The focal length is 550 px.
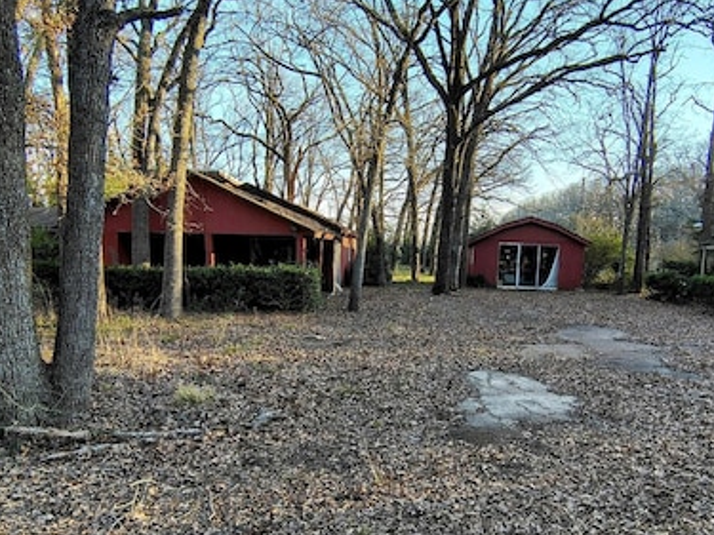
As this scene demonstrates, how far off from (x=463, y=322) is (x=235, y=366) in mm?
5982

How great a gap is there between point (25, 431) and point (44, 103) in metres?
5.10

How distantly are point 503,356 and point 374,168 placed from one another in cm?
706

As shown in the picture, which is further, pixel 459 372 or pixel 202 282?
pixel 202 282

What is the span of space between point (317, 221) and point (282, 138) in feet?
38.5

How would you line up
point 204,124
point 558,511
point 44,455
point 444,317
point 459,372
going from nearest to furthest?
point 558,511
point 44,455
point 459,372
point 444,317
point 204,124

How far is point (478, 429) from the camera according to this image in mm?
4862

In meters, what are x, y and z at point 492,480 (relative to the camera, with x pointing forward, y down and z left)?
(3.76, 1.54, -0.98)

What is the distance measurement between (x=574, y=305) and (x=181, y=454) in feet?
46.6

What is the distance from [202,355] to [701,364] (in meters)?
7.17

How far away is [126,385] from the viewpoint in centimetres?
600

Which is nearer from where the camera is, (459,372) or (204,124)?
(459,372)

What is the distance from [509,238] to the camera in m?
23.9

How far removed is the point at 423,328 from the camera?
1072 centimetres

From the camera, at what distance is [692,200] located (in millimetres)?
33841

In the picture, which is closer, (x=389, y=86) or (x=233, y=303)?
(x=233, y=303)

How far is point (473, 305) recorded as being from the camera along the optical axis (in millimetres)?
15476

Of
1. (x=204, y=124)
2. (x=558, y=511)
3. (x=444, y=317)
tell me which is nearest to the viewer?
(x=558, y=511)

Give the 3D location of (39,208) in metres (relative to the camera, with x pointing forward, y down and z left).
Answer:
(19.01, -1.81, 10.39)

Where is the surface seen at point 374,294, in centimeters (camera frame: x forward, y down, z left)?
(1915, 101, -63)

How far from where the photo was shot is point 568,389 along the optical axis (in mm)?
6240

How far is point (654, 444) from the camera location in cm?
442

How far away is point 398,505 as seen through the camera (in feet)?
11.2
